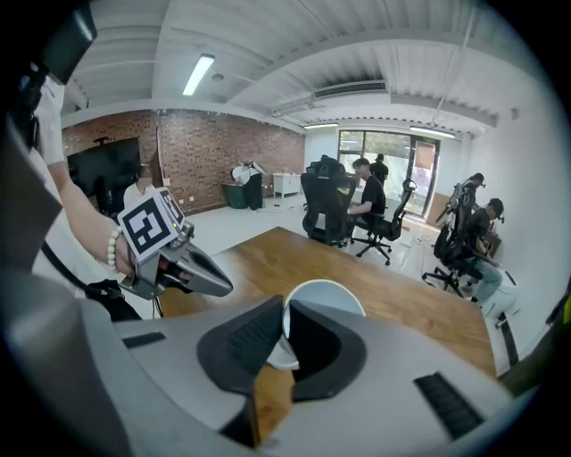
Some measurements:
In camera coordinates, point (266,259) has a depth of 48 centimeters.
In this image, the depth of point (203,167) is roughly 272 centimeters.
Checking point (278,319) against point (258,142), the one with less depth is point (278,319).
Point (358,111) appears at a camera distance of 281 centimeters.
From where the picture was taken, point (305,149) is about 499 centimeters away.
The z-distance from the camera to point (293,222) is 263 centimeters.
